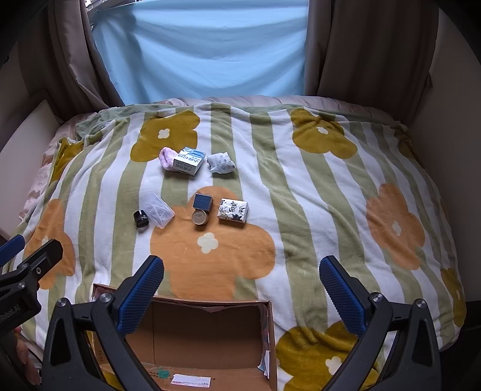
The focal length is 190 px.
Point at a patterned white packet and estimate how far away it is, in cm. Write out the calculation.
Location: (233, 210)
Opposite edges: (218, 207), (247, 214)
Size in the image = √((247 - 218)² + (214 - 207)²) = 30 px
Actual size ≈ 6.6 cm
Depth = focal length × actual size / size in the image = 190 × 6.6 / 30 = 41.8 cm
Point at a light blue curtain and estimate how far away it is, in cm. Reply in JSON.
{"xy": [210, 51], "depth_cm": 66.9}
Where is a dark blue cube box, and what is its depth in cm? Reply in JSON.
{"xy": [203, 201], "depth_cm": 40.8}
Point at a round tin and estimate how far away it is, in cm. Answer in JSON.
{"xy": [200, 217], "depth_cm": 40.5}
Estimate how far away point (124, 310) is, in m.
0.061
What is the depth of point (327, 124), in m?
0.615
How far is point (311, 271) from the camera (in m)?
0.345
